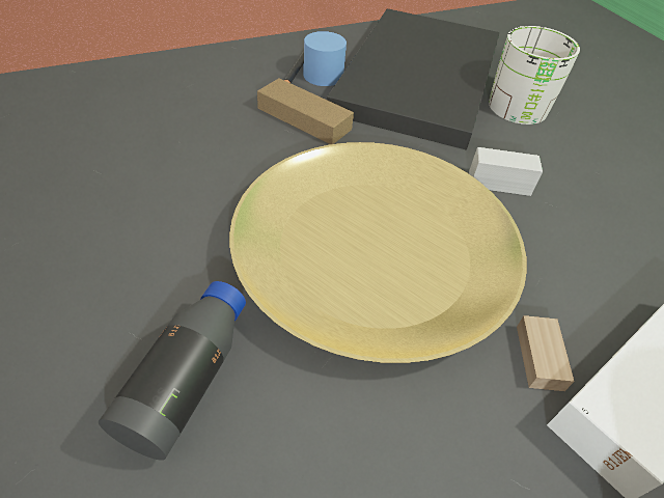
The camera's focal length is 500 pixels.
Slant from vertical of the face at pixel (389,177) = 65°
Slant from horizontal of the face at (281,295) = 27°
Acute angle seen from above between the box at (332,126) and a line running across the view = 36°
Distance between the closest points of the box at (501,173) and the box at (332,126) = 137 millimetres
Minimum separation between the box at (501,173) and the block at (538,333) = 161 millimetres
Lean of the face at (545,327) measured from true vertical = 90°
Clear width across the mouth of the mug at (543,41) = 73 millimetres
